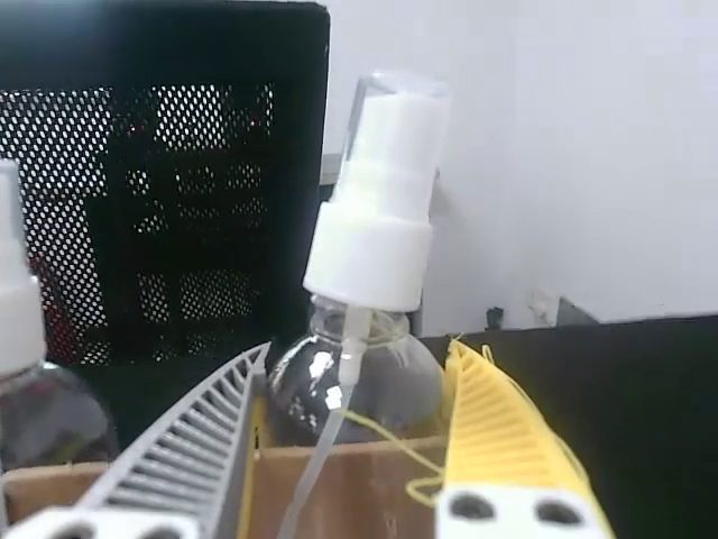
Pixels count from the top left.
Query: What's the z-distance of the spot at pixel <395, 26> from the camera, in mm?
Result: Approximately 1438 mm.
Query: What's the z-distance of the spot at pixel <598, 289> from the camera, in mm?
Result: Approximately 1171 mm.
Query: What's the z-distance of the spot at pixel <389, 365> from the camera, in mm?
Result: Approximately 101 mm.
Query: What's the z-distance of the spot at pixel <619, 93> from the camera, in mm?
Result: Approximately 1048 mm.
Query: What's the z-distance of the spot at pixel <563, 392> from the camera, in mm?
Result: Approximately 298 mm.
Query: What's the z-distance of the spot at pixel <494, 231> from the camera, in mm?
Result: Approximately 1538 mm.
